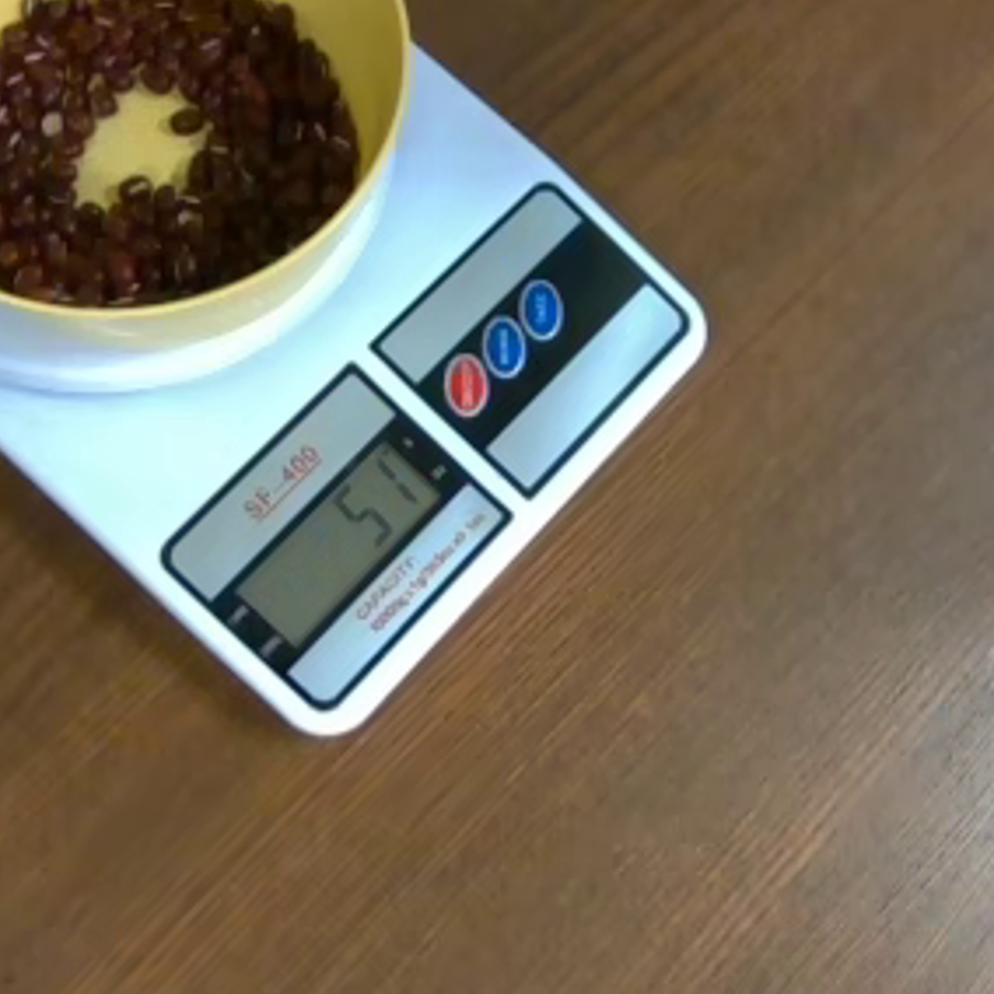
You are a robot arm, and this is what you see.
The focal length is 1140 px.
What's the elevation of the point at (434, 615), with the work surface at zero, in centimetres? About 1.6 cm.
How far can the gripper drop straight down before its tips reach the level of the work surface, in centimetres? About 19.1 cm.
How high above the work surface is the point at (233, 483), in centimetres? About 2.2 cm.
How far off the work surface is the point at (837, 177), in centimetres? About 0.0 cm.
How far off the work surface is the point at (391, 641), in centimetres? About 1.6 cm.
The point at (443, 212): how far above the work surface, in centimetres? About 2.4 cm.
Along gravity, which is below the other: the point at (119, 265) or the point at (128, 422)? The point at (128, 422).
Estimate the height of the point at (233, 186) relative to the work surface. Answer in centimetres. About 4.4 cm.
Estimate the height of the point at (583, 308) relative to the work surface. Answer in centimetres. About 1.9 cm.
